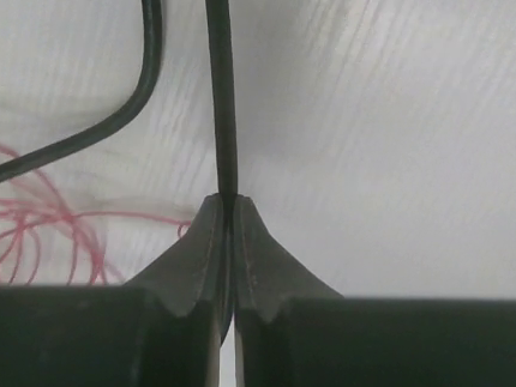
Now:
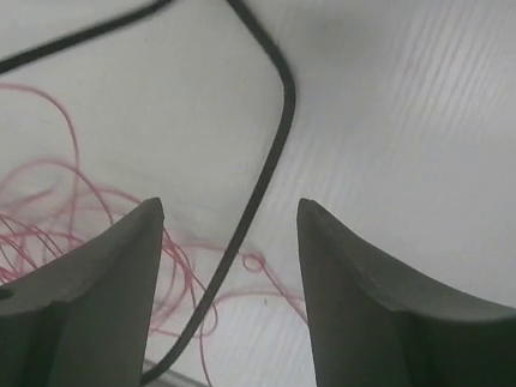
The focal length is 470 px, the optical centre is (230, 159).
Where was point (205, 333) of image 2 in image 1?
hidden
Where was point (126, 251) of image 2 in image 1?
on the gripper
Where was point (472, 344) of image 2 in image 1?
on the gripper
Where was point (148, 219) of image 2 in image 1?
on the gripper
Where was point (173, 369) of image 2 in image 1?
hidden
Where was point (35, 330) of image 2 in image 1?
on the gripper
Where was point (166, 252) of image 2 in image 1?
[60, 227]
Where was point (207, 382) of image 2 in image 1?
out of view
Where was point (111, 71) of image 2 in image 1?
out of view
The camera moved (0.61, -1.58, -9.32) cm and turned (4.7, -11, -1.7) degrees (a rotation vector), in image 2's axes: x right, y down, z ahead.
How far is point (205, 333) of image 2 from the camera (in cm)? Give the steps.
Same point in image 1: hidden, so can't triangulate
Estimated depth ~ 31.9 cm
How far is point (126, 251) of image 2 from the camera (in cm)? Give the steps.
Same point in image 1: it moves with the camera, so can't triangulate
Estimated depth ~ 10.2 cm
